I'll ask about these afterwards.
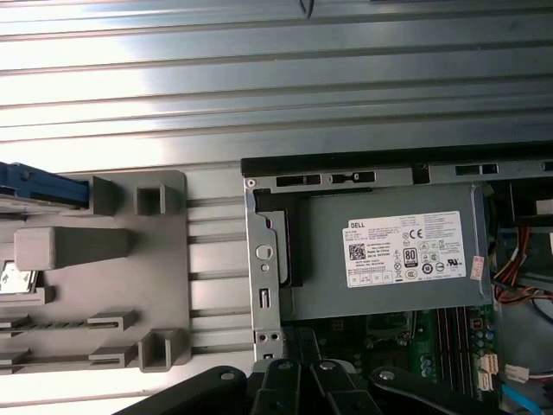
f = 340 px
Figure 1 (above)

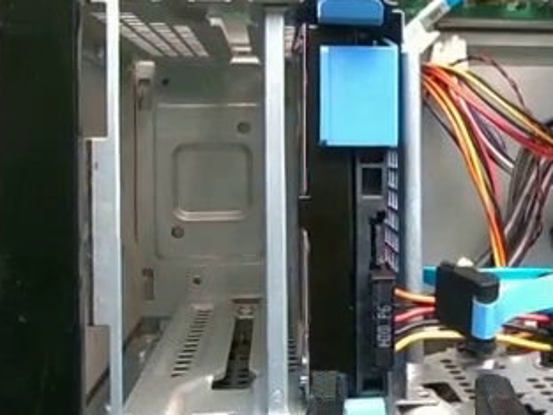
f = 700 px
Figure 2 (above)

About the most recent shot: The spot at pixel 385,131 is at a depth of 18.0 cm.
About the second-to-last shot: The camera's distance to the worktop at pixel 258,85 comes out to 38.0 cm.
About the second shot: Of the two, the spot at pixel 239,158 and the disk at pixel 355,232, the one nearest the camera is the disk at pixel 355,232.
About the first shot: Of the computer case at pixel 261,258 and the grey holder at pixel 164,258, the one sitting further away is the grey holder.
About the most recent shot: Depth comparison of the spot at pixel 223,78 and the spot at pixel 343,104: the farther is the spot at pixel 223,78.
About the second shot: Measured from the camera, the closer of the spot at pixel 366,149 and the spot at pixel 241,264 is the spot at pixel 366,149.
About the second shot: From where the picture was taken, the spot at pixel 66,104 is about 16.4 cm away.
